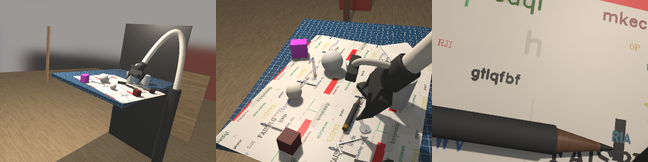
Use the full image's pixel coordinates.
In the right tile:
the surface at x=509, y=65 vs the marker at x=473, y=127 farther: The surface at x=509, y=65
the surface at x=543, y=78 observed depth: 14.6 cm
the surface at x=460, y=132 depth (from camera): 11.7 cm
camera depth of the surface at x=642, y=90: 16.0 cm
measured distance the surface at x=476, y=8 to the marker at x=473, y=127: 6.4 cm
